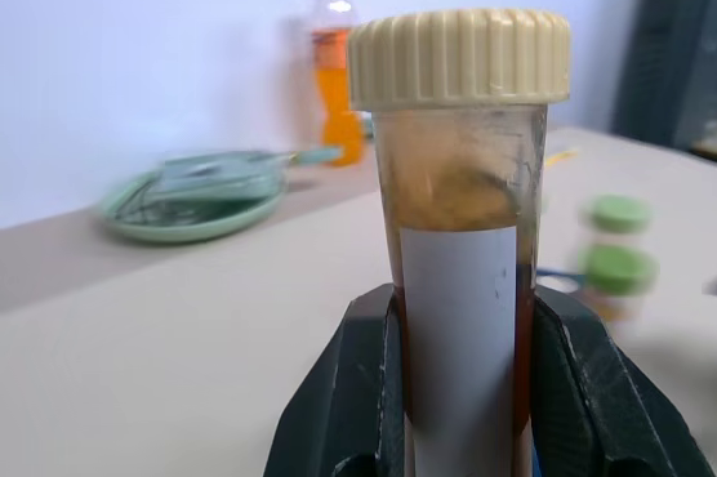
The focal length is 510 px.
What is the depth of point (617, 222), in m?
0.298
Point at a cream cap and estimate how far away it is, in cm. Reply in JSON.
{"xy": [459, 57], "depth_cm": 6.6}
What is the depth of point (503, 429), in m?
0.085
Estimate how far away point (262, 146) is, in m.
0.699
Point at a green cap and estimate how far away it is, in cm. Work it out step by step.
Pixel: (617, 270)
Opposite edges: (620, 246), (620, 295)
Span in the image = 295 - 246 = 49 px
Real span ≈ 2.4 cm
Distance from the camera = focal length * real span / span in the image = 510 * 2.4 / 49 = 25.0 cm
